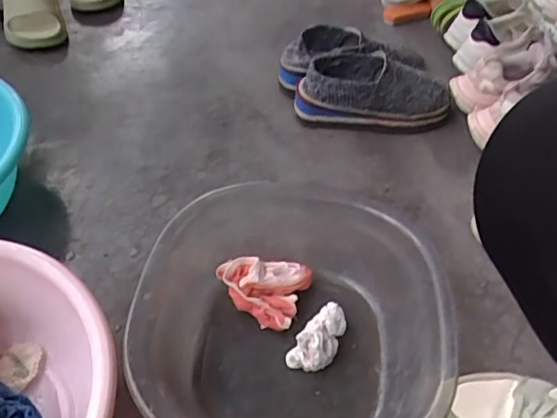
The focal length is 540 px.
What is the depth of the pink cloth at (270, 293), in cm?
61.3
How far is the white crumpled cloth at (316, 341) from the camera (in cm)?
57.3
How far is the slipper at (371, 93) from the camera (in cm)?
84.4
